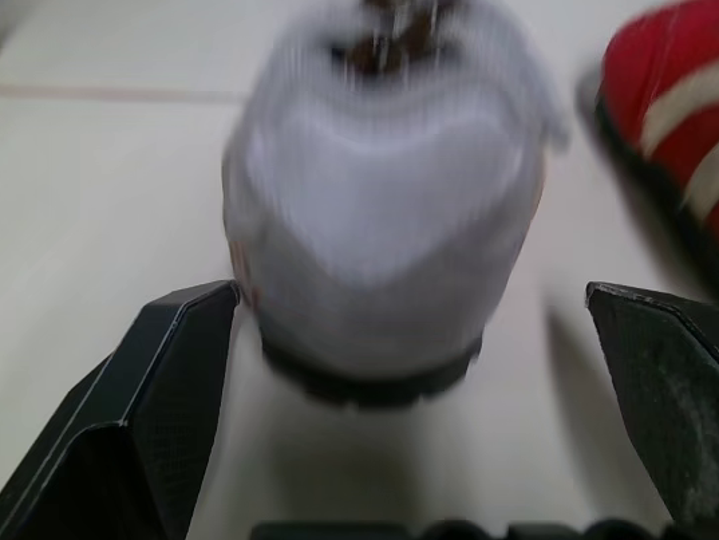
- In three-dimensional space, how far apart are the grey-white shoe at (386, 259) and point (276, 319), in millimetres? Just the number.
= 24
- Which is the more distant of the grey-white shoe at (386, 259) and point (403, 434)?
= point (403, 434)
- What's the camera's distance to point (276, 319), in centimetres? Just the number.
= 8.4
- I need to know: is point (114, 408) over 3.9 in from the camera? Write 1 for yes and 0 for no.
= 0
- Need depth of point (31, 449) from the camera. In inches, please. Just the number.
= 2.2
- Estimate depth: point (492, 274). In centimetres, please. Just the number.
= 8.0
